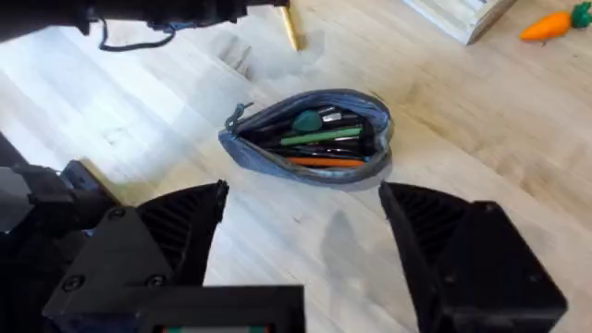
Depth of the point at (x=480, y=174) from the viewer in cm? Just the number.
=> 43.8
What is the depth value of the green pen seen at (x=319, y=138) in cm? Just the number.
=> 46.5
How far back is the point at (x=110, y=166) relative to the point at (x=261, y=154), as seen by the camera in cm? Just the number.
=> 15.5
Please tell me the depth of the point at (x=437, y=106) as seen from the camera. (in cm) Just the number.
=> 46.4
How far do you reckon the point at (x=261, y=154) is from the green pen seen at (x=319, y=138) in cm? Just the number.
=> 8.6
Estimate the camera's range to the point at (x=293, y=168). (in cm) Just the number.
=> 41.4
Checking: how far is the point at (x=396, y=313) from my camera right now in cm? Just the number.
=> 44.0
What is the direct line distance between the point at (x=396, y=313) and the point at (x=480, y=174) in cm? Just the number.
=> 21.1
